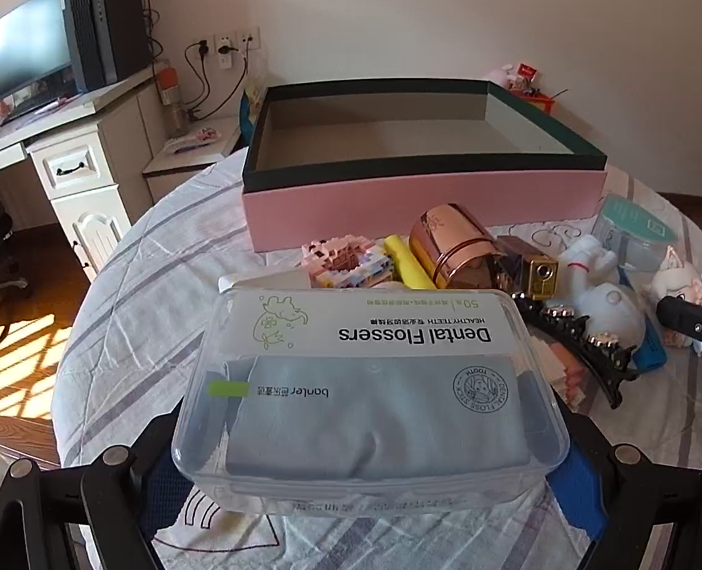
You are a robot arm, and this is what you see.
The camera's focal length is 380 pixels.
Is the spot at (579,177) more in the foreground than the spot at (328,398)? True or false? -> False.
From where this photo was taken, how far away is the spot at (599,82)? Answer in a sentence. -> The spot at (599,82) sits about 1244 mm away.
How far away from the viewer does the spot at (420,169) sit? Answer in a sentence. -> That's 234 mm.
